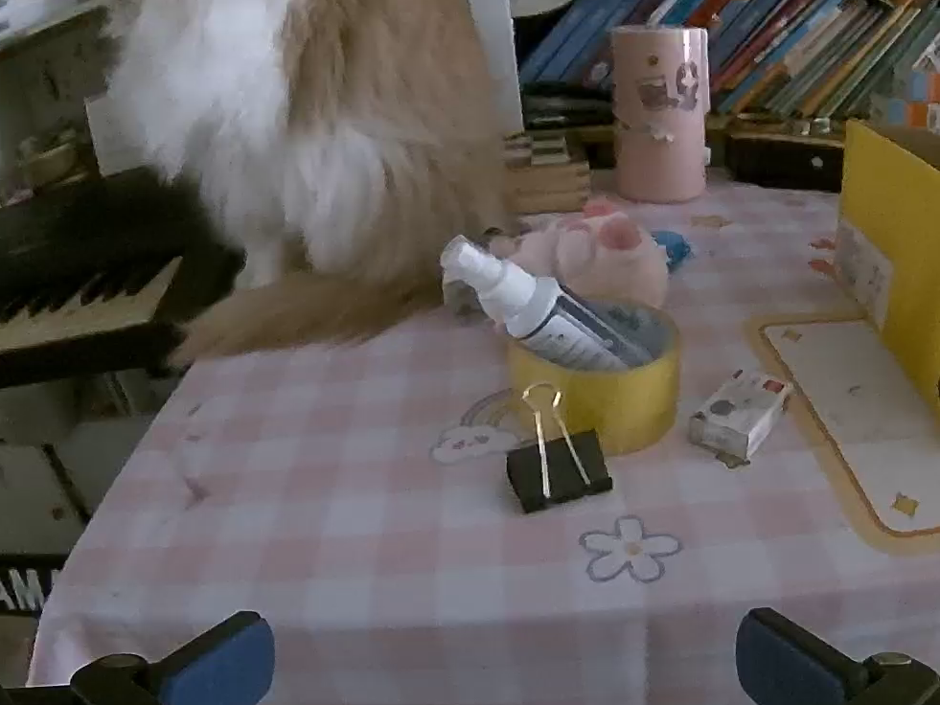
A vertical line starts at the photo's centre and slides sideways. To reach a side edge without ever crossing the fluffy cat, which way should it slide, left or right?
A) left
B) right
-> B
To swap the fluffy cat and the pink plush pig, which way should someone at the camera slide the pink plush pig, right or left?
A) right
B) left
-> B
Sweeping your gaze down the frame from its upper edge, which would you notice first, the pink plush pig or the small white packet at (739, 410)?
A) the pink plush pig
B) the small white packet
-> A
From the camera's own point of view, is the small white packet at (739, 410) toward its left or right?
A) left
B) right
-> B
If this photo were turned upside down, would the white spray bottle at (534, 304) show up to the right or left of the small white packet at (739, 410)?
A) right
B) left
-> A
